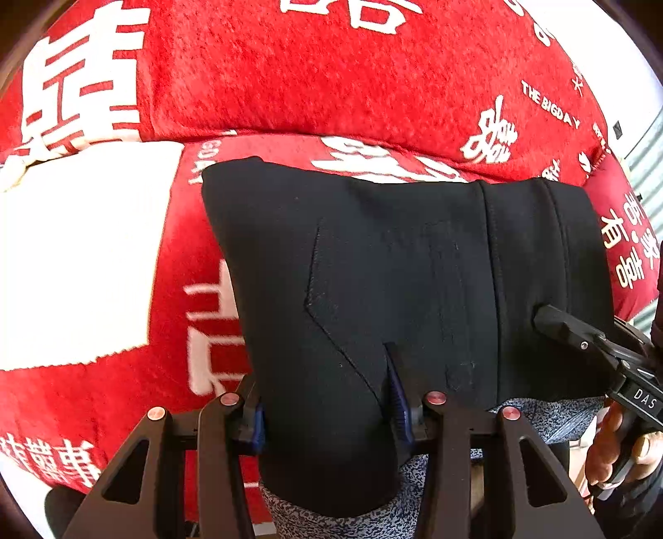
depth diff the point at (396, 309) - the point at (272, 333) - 30 mm
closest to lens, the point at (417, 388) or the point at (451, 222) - the point at (417, 388)
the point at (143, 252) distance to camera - 209 mm
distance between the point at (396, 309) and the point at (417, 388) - 45 mm
